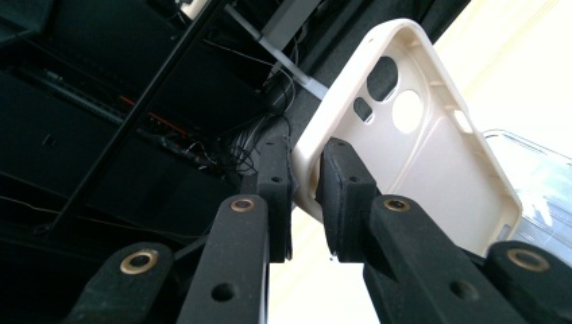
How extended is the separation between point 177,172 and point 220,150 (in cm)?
50.0

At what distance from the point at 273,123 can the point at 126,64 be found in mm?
758

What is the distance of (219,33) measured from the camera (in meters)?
1.486

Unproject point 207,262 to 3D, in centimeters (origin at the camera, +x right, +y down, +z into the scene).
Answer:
(-1.6, 2.0, 5.8)

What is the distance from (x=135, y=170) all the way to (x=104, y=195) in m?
0.140

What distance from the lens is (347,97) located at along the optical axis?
11.1 centimetres

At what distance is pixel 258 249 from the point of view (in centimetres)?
6.2

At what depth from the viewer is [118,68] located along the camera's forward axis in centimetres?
134.8

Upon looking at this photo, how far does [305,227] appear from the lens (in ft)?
1.105

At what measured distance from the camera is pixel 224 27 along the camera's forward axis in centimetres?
147.3

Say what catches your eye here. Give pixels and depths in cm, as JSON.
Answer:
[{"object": "phone case", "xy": [433, 154], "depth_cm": 17.1}]

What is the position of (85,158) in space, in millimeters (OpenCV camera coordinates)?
(-725, -13, 1053)

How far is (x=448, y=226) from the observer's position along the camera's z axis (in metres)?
0.184

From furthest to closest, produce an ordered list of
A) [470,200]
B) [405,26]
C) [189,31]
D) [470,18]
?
[189,31], [470,18], [470,200], [405,26]

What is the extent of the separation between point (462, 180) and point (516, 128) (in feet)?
0.262

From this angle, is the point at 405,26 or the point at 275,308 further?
the point at 275,308

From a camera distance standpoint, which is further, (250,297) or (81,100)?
(81,100)

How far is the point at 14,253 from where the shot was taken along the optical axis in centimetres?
79.4
